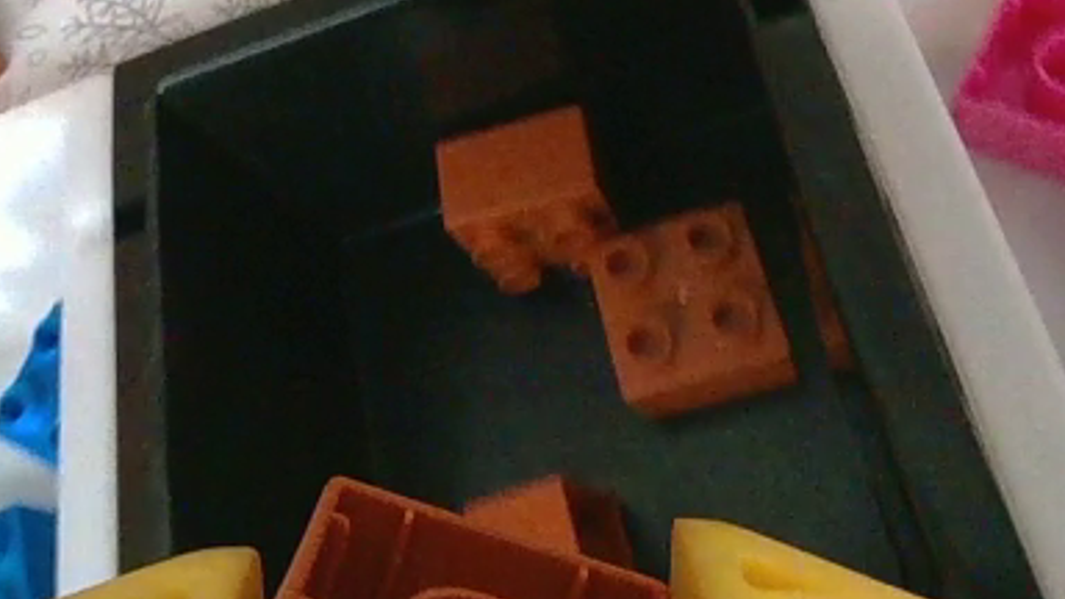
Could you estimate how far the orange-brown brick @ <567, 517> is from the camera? The camera is 18.3 cm from the orange-brown brick @ <567, 517>.
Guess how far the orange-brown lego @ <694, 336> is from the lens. I'd estimate 19.8 cm.
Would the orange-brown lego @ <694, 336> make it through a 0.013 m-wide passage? No.
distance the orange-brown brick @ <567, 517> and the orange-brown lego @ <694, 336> I'd say 4.1 cm.
